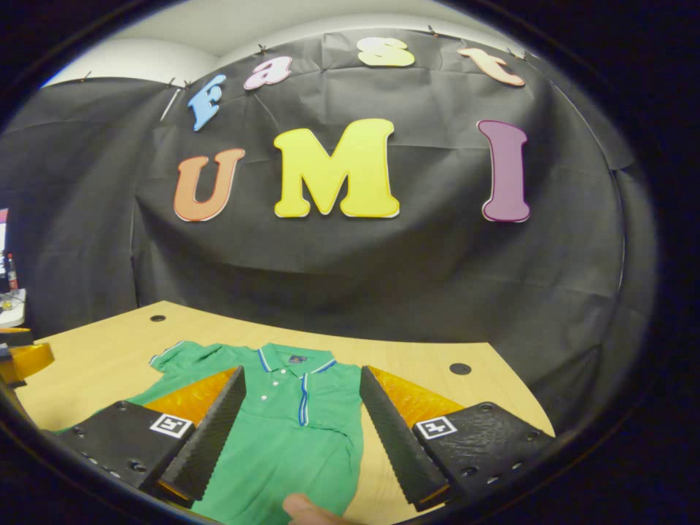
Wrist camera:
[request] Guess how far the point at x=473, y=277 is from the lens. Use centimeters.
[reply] Measured from the camera, the point at x=473, y=277 is 55.9 cm away.
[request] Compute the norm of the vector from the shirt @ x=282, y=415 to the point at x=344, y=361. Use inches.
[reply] The vector from the shirt @ x=282, y=415 to the point at x=344, y=361 has a length of 9.0 in.
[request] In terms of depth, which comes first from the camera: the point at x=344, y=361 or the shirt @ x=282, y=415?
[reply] In the depth comparison of the point at x=344, y=361 and the shirt @ x=282, y=415, the closer one is the shirt @ x=282, y=415.
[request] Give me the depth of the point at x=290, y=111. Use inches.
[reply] The point at x=290, y=111 appears at a camera distance of 24.4 in.
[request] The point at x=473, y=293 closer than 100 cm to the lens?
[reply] Yep
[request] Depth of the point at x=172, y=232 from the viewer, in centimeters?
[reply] The estimated depth of the point at x=172, y=232 from the camera is 71.0 cm.
